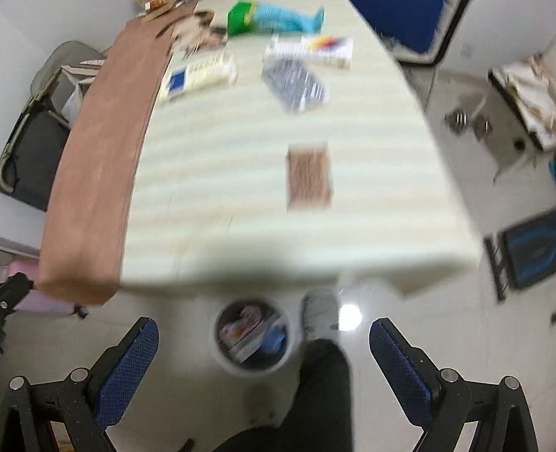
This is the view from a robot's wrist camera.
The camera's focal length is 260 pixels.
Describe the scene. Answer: A pale table with a brown cloth along its left side holds several small flat items, with a green and teal item near the far end. Below it, a round basin with things in it sits on a light floor beside a person's dark-clothed leg. Two black and blue gripper fingers show at the bottom, and chairs stand around the table.
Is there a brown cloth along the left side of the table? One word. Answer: Yes
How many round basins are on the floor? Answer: There is one round basin on the floor.
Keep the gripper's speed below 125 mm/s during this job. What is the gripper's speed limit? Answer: 125 mm/s
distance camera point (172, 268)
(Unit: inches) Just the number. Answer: 11.6
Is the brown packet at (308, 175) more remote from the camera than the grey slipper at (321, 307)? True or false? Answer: false
